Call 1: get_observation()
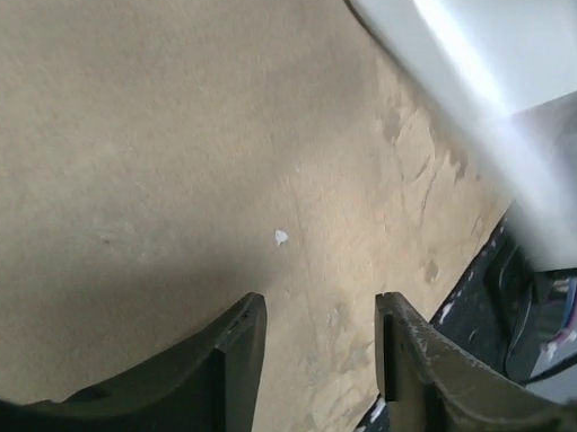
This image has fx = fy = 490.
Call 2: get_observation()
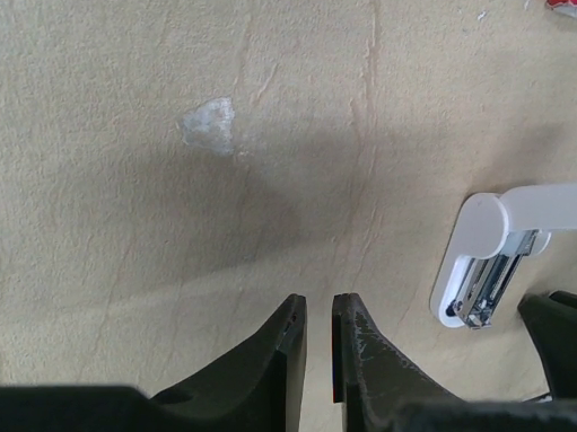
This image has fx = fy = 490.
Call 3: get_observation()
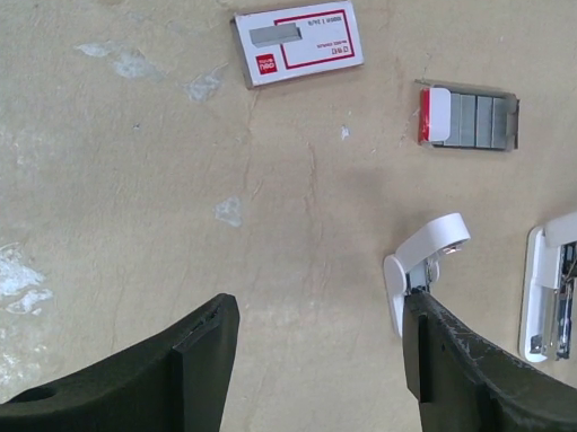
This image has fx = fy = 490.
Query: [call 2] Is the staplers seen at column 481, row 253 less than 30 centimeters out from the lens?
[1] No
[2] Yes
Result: 2
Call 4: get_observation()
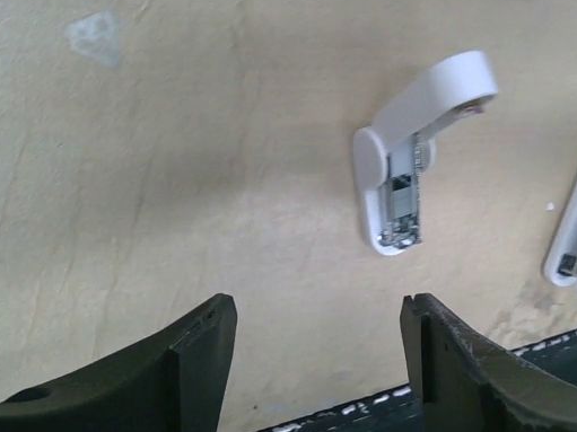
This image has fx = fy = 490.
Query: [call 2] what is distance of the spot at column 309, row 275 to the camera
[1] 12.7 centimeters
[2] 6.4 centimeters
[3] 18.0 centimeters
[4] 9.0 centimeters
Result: 3
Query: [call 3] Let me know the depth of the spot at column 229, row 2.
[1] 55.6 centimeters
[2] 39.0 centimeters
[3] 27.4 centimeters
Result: 3
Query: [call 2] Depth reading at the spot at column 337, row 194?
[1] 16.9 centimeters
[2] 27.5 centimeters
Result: 1
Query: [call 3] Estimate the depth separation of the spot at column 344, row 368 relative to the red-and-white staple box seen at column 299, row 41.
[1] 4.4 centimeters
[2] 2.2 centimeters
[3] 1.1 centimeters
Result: 1
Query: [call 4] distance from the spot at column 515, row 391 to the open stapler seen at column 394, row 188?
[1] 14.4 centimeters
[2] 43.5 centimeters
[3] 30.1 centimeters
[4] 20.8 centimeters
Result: 1
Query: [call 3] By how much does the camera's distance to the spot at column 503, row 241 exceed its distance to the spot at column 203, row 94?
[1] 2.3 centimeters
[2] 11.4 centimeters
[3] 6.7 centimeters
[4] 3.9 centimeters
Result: 3
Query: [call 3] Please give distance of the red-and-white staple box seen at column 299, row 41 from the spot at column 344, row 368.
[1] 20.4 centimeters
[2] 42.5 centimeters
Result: 1
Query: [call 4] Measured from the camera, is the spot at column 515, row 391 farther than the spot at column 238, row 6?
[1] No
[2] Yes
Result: 1
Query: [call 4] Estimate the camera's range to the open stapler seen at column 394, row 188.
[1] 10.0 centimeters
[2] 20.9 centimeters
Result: 2
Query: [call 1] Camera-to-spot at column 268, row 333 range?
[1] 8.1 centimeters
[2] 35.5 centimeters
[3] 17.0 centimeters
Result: 3
